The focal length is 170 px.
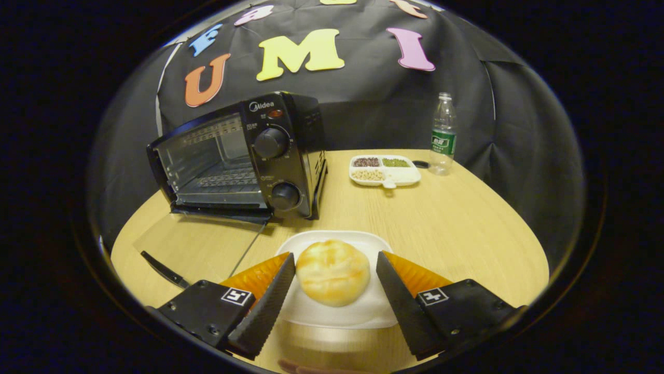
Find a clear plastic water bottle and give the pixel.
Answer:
(443,133)

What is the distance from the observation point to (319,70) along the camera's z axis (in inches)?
19.01

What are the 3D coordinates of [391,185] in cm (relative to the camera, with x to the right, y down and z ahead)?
(12.0, -1.1, 32.7)

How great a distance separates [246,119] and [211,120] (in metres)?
0.06

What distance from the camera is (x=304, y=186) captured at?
213mm

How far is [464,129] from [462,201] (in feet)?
1.83

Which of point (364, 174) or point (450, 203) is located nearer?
point (450, 203)

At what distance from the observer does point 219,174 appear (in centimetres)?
36.6

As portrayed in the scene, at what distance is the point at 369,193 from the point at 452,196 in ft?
0.60

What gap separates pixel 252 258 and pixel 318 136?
0.28 metres

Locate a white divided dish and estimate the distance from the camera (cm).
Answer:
[385,171], 38.3 cm

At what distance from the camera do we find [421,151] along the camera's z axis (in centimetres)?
54.7

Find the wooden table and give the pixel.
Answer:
[467, 217]

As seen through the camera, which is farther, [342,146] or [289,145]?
[342,146]

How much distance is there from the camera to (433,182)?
13.55 inches

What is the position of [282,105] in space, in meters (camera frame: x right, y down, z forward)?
(-0.054, -0.103, 0.154)

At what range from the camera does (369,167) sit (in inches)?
16.12

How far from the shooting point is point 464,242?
0.18 meters

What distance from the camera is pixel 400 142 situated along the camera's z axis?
0.62 metres

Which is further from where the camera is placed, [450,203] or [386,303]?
[450,203]
